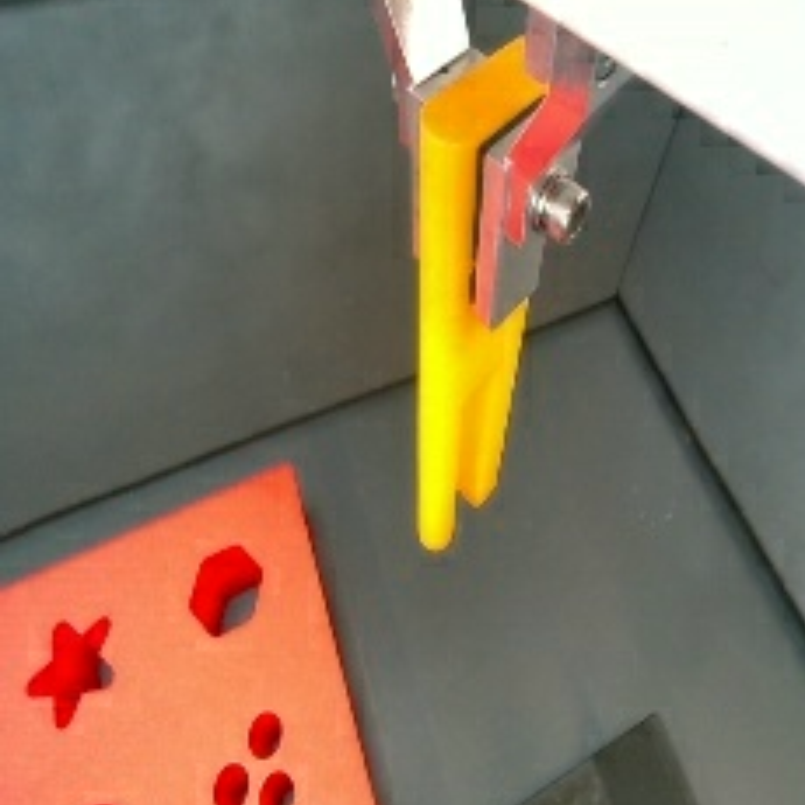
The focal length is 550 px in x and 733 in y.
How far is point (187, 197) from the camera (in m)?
0.323
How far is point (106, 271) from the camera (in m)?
0.316
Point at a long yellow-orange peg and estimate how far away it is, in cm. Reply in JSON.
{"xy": [467, 369], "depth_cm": 16.7}
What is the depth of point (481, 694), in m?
0.305
